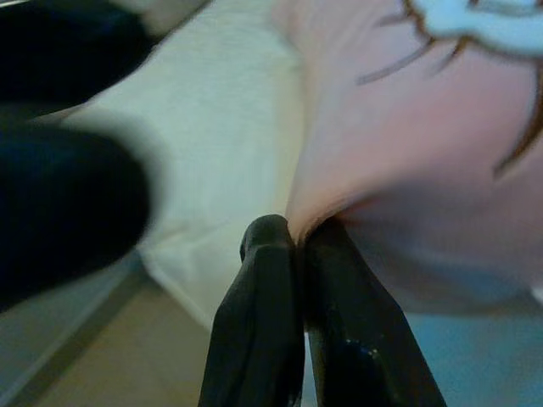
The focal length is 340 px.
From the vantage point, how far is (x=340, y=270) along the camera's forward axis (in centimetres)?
6.9

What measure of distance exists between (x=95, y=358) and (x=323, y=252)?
3.258ft

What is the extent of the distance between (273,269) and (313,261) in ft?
0.037

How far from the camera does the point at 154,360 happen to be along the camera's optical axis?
0.791 meters

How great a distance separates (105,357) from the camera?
33.78 inches

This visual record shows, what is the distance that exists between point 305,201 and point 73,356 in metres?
1.034

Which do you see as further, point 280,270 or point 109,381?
point 109,381

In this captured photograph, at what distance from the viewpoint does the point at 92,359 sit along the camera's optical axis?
86.8 cm

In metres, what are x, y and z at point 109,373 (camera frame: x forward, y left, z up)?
(0.846, 0.402, -0.427)

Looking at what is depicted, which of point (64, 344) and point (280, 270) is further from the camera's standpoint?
point (64, 344)

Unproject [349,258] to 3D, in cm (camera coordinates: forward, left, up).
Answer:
(7.2, -1.6, -1.2)

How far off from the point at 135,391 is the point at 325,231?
3.005 ft

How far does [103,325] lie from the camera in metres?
0.862

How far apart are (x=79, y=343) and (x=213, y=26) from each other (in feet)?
3.014

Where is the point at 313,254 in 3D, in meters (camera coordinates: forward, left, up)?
(0.075, -0.009, -0.012)

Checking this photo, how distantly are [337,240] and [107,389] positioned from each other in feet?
3.209

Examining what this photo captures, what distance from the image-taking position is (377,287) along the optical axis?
0.067 metres

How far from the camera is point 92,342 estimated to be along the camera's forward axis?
874mm

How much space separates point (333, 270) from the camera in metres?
0.070

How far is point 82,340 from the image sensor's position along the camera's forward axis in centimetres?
88.3
